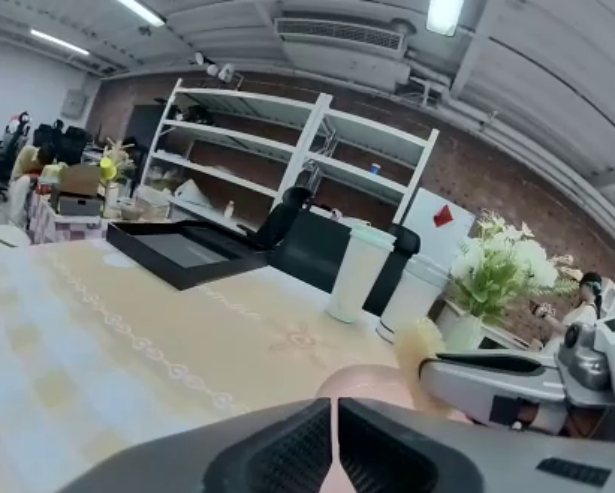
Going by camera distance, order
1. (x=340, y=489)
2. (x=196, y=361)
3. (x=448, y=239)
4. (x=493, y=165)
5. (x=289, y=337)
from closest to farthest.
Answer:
(x=340, y=489) < (x=196, y=361) < (x=289, y=337) < (x=448, y=239) < (x=493, y=165)

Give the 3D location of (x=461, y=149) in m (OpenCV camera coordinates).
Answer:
(1.609, -1.117, 2.086)

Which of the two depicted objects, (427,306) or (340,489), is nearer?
(340,489)

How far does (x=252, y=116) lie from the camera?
2739 millimetres

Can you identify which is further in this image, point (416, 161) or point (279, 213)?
point (416, 161)

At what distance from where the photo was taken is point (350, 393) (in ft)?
0.678

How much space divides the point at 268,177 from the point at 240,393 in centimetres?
268.2

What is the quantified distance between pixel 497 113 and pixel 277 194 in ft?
7.484

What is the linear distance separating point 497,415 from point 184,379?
0.800ft

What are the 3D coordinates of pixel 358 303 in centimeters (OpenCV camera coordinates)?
(10.0, 11.1, 42.8)

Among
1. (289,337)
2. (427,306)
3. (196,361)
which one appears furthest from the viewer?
(427,306)

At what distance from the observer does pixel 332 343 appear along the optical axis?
1.077ft

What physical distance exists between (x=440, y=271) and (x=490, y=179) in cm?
246.6

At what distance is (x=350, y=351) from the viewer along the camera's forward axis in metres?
0.322

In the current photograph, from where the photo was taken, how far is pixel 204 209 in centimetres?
235.1

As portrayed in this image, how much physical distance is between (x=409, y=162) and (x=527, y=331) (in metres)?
2.385

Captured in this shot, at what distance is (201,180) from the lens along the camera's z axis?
9.211ft

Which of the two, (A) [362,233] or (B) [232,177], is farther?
(B) [232,177]

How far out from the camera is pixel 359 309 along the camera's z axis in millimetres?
439

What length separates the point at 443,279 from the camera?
0.371m

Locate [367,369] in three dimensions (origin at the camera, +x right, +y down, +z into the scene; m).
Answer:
(0.069, 0.144, 0.233)

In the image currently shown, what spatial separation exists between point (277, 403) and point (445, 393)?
148 mm

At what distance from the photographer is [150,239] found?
0.444 m
